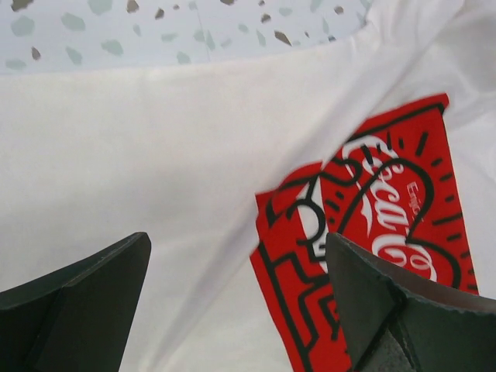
Q1. What's the distance from the claw tips to the white cloth @ 164,153? Tell me briefly.
A1. Measured from the fingertips, the white cloth @ 164,153 is 119 millimetres away.

